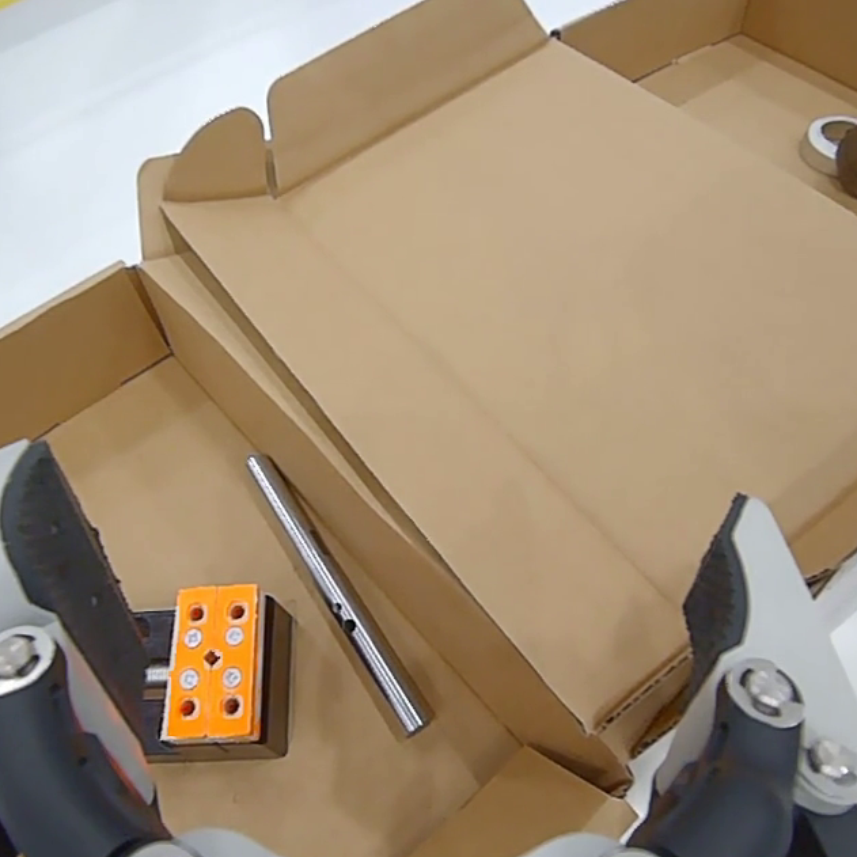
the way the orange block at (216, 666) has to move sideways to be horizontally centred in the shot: right.
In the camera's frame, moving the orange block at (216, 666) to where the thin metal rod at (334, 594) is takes 4 cm right, 2 cm up and 5 cm forward.
